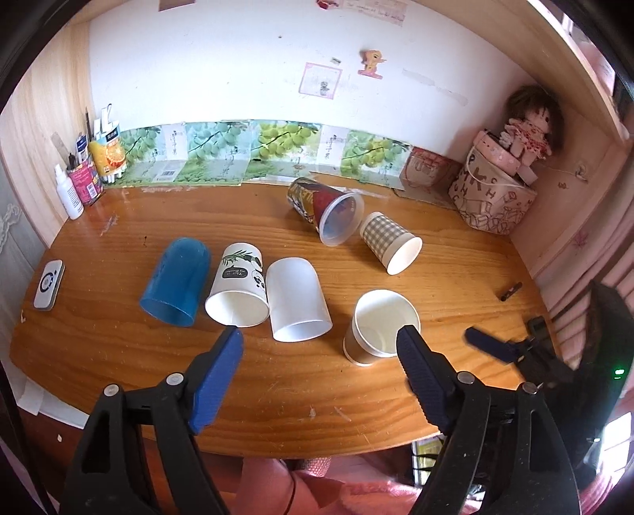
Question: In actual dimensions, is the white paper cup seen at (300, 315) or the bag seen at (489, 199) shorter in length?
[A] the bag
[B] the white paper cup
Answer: B

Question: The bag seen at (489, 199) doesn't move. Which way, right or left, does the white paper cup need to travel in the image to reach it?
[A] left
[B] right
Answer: B

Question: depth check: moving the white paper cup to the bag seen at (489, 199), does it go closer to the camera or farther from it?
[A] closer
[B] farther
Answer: B

